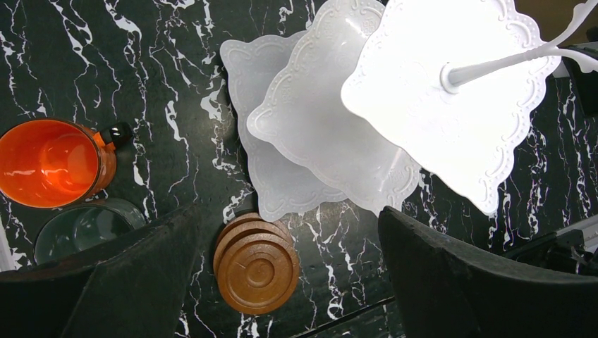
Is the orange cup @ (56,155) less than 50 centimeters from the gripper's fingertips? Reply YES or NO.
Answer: YES.
